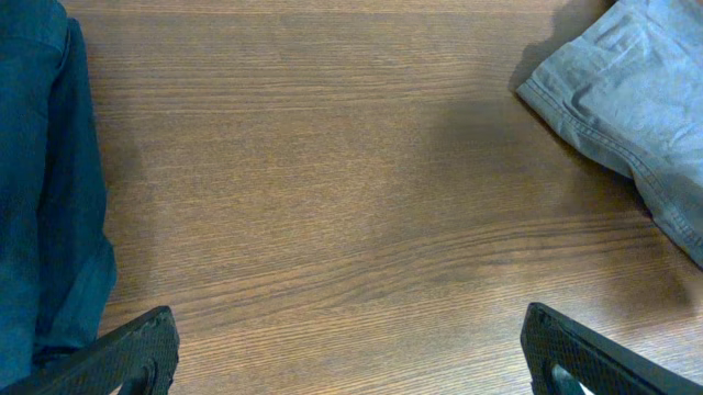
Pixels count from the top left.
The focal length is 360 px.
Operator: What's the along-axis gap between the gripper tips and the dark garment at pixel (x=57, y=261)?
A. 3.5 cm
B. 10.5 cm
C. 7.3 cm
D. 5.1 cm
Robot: B. 10.5 cm
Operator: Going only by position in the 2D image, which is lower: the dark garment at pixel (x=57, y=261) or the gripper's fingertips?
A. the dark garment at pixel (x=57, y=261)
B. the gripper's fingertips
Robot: B. the gripper's fingertips
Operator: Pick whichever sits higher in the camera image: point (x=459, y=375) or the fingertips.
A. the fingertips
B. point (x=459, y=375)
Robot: A. the fingertips
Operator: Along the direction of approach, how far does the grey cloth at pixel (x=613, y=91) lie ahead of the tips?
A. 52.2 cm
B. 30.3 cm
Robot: B. 30.3 cm
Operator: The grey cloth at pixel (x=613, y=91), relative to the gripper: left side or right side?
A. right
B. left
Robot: A. right
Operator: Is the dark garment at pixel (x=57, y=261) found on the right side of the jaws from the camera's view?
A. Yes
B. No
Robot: B. No
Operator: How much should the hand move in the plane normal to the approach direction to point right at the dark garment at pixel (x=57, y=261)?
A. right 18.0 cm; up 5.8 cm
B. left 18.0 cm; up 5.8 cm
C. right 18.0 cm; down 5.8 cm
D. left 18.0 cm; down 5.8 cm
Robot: D. left 18.0 cm; down 5.8 cm
